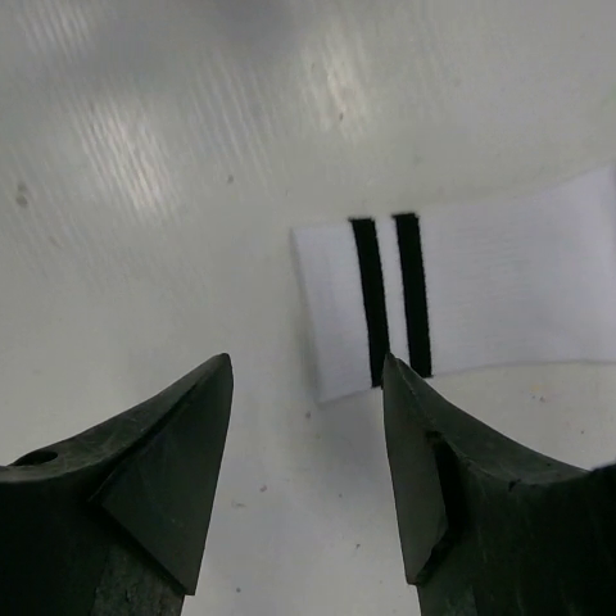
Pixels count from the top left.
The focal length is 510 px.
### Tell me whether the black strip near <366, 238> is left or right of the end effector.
right

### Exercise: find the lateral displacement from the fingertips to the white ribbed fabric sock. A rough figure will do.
right 13 centimetres

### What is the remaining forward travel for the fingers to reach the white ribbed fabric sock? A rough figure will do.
about 7 centimetres

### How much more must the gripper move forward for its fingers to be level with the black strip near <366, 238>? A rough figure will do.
about 8 centimetres

